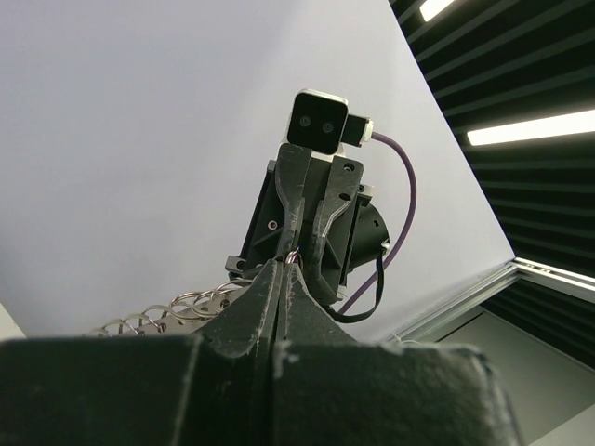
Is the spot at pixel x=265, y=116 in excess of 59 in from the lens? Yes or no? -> no
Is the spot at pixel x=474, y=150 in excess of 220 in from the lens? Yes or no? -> no
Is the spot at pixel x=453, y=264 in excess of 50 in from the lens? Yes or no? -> no
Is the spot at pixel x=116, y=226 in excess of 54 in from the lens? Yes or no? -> no
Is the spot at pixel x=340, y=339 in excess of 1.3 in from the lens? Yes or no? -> yes
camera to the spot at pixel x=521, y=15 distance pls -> roughly 212.2 cm
